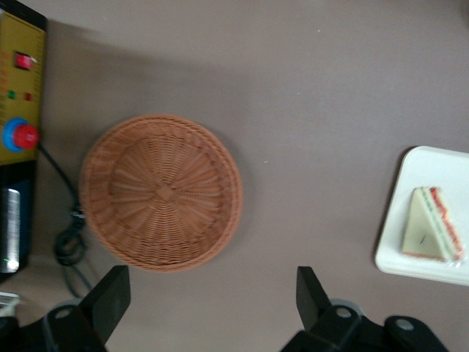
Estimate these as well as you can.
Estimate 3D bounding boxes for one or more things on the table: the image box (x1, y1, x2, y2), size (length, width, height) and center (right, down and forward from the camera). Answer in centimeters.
brown wicker basket: [80, 115, 243, 271]; [28.3, 28.1, 6.1]; [-13.1, 3.4, 53.8] cm

